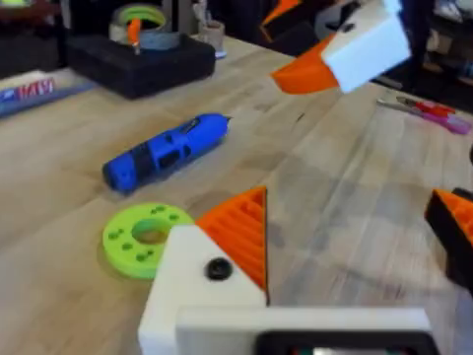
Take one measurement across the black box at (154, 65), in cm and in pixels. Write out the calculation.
Physical size ≈ 26.6 cm
Edge pixels: (71, 67), (214, 65)
Size in the image = √((214 - 71)² + (67 - 65)²) = 143 px
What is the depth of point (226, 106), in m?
0.657
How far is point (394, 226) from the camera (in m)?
0.461
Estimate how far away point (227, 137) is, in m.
0.567
